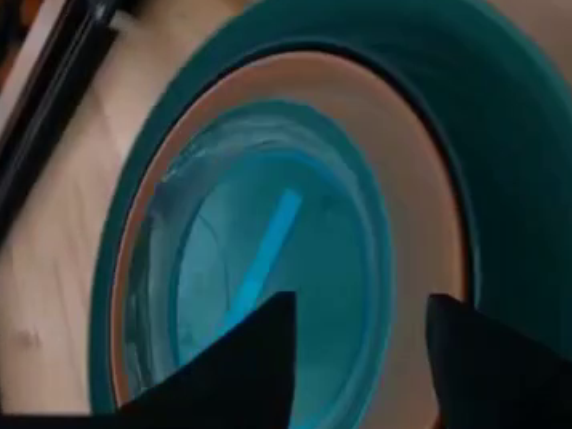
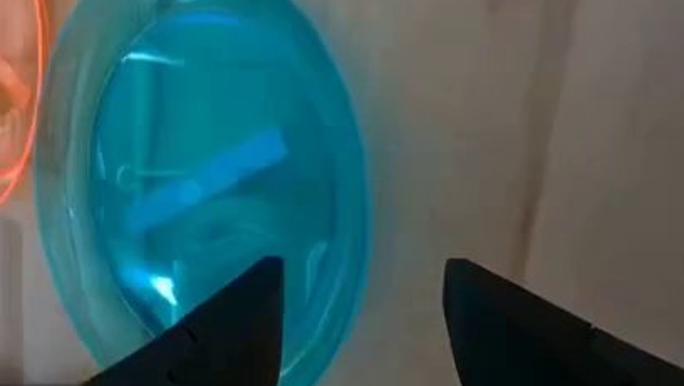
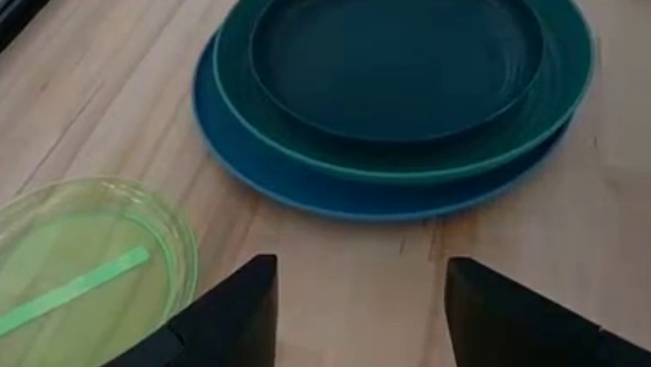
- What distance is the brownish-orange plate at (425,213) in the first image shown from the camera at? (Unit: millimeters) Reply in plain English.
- Roughly 154mm.
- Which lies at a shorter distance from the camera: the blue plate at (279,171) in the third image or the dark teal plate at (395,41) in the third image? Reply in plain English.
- The blue plate is in front.
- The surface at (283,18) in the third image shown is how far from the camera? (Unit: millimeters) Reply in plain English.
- Around 427mm.
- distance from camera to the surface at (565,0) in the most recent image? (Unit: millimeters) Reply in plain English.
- About 400mm.
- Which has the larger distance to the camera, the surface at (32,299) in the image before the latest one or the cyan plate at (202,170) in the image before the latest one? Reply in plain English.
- The surface at (32,299) in the image before the latest one.
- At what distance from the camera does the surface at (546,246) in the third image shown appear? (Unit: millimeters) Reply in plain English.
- It's 332mm away.
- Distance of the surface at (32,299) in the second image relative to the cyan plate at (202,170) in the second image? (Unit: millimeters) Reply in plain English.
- My estimate is 131mm.
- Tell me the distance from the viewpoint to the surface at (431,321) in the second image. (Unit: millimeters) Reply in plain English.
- That's 155mm.
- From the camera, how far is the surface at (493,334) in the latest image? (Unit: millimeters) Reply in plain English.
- Somewhere near 84mm.
